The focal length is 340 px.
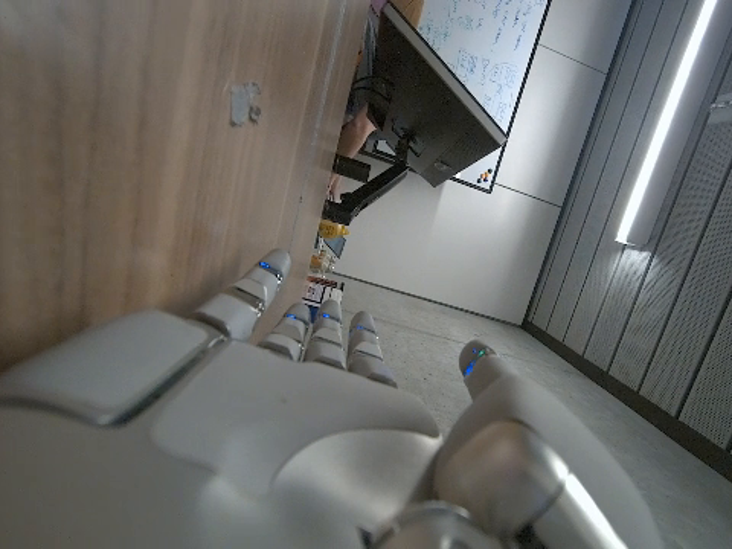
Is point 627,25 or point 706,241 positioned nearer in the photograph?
point 706,241

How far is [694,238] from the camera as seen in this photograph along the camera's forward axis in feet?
4.61

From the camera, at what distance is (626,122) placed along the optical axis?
6.484 ft

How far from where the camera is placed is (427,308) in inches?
89.85

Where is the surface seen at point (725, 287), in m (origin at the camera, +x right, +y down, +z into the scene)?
(1.464, 0.049, 1.245)

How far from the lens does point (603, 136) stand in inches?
84.56

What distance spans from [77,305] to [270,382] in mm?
53

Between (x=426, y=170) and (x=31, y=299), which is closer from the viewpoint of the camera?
(x=31, y=299)

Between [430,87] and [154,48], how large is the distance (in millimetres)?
798

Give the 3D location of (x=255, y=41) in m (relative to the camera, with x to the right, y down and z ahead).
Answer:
(-0.046, -0.091, 0.151)

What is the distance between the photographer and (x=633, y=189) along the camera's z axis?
64.77 inches

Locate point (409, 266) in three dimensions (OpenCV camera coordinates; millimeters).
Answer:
(330, -55, 2462)

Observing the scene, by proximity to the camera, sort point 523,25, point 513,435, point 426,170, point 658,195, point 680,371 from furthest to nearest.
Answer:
point 523,25, point 658,195, point 680,371, point 426,170, point 513,435

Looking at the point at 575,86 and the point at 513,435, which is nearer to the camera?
the point at 513,435

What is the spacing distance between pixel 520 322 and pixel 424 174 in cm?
189.2

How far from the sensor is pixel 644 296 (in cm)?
158.6

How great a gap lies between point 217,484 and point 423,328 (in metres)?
1.80

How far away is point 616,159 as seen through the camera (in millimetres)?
1978

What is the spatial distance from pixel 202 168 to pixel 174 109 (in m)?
0.03

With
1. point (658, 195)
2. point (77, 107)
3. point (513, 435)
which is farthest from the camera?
point (658, 195)

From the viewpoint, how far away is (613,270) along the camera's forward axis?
1.80 m

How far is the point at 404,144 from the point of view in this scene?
1010 millimetres

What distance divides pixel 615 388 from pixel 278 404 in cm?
210.5
